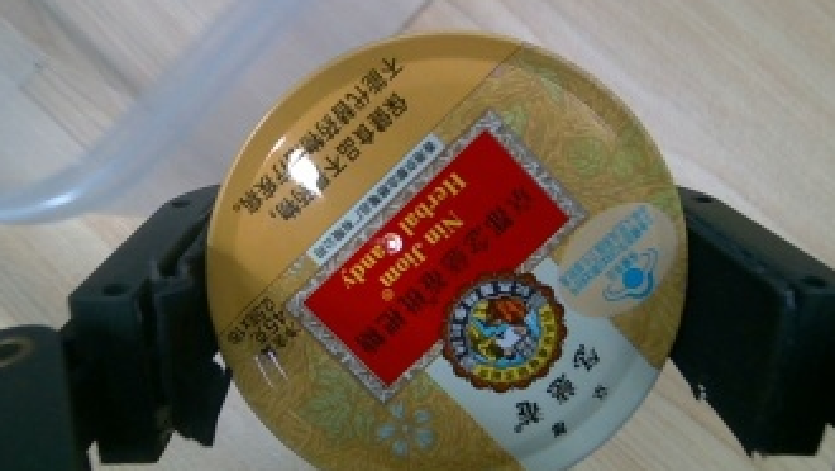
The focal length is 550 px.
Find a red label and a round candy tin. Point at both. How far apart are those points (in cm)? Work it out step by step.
Red label: at (482, 216), depth ≈ 7.1 cm
Round candy tin: at (446, 251), depth ≈ 7.2 cm
Offset across the image ≈ 0.6 cm
Depth offset = 7.2 − 7.1 = 0.1 cm
Distance = √(offset across the image² + depth offset²) = √(0.6² + 0.1²) = 0.6 cm
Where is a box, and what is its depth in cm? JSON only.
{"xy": [97, 11], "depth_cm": 21.0}
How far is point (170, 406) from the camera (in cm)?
6.8
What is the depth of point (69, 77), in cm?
20.6
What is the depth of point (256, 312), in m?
0.073
